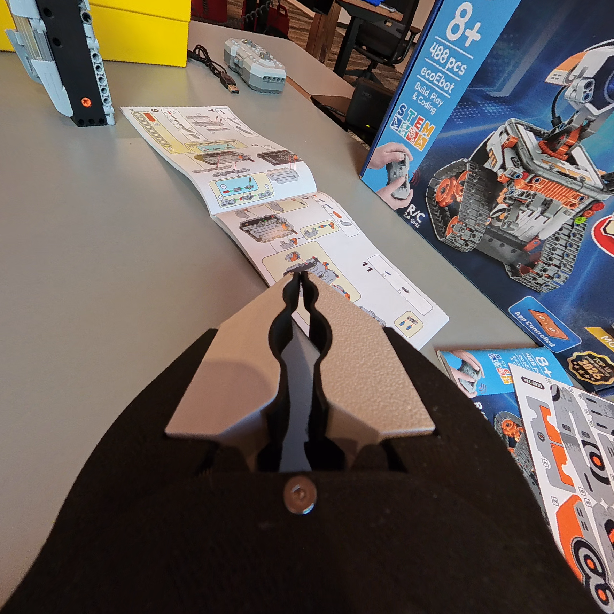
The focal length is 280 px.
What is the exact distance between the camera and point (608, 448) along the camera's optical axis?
0.705ft

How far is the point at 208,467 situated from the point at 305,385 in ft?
0.383

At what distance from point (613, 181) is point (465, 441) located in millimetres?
239

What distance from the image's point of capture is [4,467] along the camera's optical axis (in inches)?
4.55

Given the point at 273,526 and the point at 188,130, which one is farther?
the point at 188,130

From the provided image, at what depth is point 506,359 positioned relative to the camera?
233mm

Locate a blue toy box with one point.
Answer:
(513, 146)

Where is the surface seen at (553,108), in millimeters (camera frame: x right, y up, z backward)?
(174, 140, -195)

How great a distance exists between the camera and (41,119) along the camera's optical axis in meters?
0.237

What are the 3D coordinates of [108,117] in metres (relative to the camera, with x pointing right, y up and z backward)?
(-0.186, 0.178, -0.256)

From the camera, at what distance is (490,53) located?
209mm

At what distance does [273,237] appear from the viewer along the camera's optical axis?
22.8 centimetres

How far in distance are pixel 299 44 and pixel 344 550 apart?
464.0 cm

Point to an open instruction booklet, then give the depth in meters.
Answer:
(278, 214), 0.245 meters

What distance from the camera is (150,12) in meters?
0.314

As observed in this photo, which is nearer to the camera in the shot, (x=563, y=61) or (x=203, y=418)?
(x=203, y=418)

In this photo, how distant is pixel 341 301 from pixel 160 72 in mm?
440

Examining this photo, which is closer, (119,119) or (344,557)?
(344,557)

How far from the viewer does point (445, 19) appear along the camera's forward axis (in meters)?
0.222
